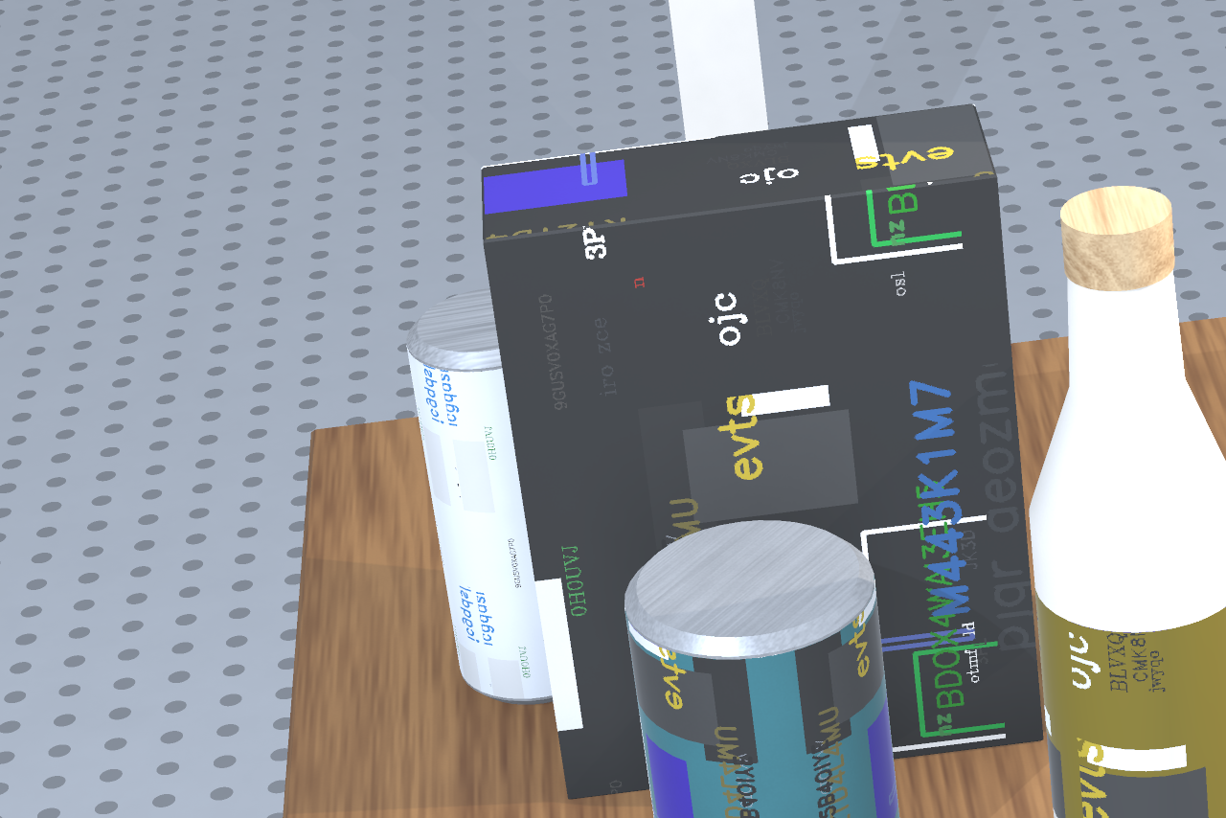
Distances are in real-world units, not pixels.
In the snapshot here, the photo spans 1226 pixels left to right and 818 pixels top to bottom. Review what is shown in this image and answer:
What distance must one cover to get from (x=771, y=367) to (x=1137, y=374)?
15.2 centimetres

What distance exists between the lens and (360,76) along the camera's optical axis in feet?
12.087

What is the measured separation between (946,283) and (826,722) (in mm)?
140

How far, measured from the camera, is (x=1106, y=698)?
1.090 meters

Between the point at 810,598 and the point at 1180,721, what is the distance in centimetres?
11.3

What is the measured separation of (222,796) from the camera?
102.87 inches

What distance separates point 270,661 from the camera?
9.055ft

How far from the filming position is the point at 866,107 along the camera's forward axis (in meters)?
3.478

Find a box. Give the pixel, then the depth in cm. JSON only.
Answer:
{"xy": [770, 399], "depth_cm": 117.8}

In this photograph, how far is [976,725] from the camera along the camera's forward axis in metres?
1.236

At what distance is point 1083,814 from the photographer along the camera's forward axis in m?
1.116

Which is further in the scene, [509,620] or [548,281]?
[509,620]

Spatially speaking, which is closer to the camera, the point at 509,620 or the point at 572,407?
the point at 572,407

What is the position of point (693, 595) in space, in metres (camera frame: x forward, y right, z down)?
(1.132, 0.024, 0.054)

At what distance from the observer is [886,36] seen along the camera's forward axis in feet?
11.855

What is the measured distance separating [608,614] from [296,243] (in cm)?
218.7

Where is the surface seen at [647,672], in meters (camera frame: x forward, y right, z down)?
(1.131, 0.010, 0.077)

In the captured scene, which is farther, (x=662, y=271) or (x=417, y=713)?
(x=417, y=713)
